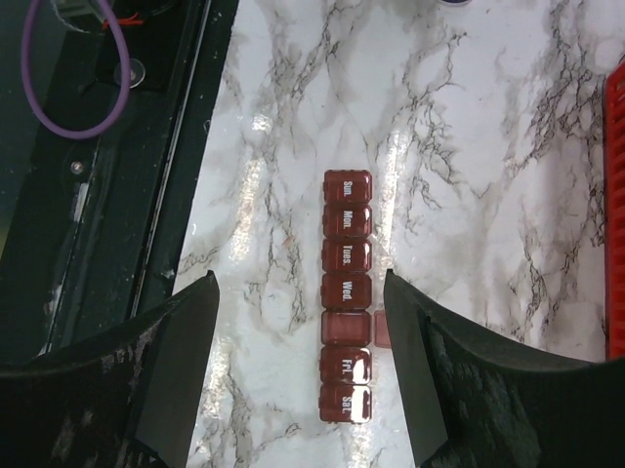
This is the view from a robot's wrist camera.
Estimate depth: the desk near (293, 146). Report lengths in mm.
Around 347 mm.

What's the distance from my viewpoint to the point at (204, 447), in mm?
312 mm from the camera.

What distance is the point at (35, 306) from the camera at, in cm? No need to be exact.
I'd say 33 cm.

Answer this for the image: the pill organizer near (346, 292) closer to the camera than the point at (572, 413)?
no

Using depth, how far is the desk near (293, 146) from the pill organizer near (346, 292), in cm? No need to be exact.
They're about 14 cm apart.

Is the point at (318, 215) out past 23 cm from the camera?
yes

